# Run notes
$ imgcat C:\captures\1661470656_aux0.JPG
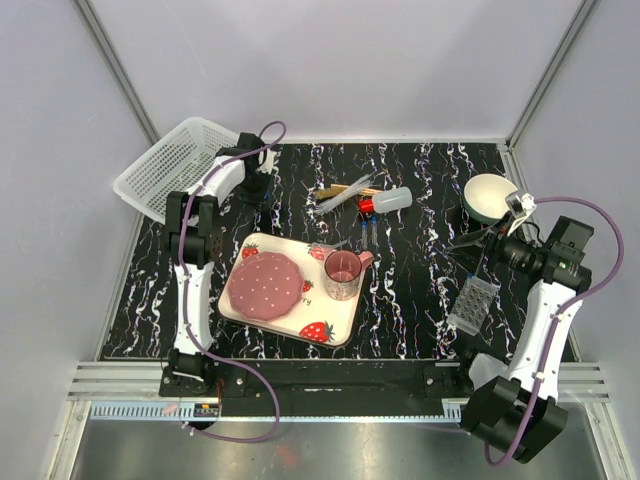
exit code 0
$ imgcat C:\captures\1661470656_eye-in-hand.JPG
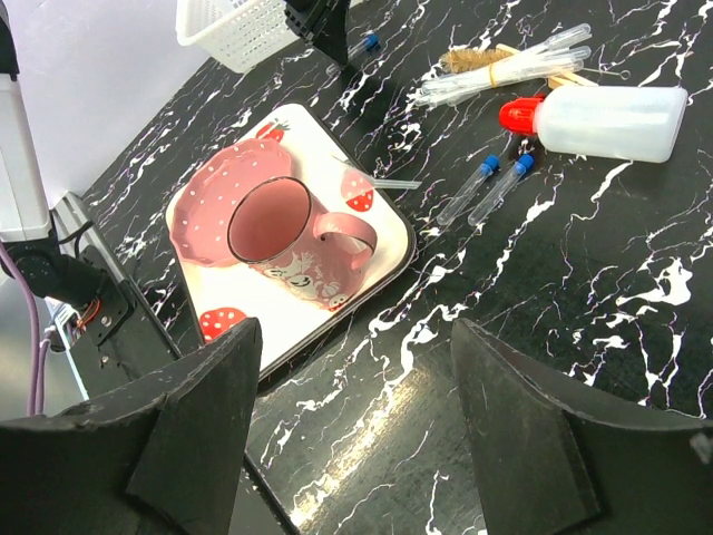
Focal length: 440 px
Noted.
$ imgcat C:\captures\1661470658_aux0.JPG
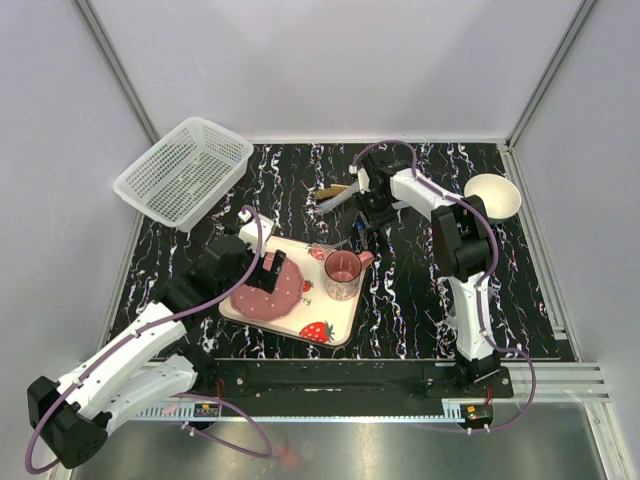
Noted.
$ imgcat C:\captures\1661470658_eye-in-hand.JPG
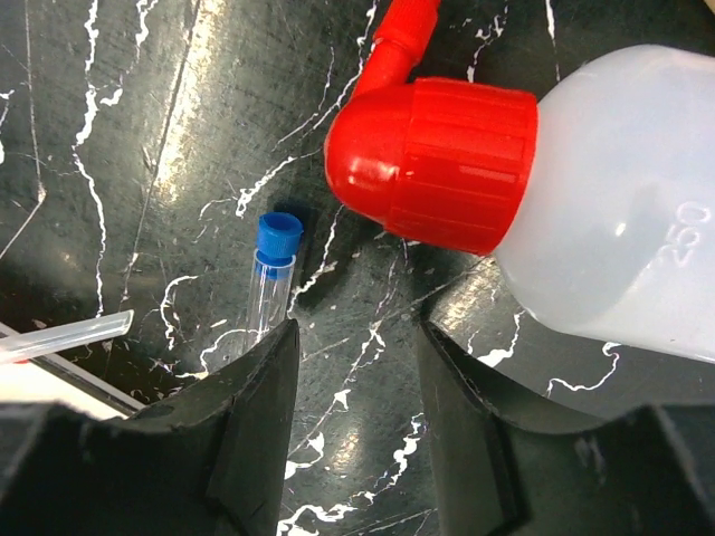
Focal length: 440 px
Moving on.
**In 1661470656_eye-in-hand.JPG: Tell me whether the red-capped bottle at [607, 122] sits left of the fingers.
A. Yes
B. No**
B.

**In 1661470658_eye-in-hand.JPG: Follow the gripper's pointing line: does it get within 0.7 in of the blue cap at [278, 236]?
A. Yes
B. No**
B.

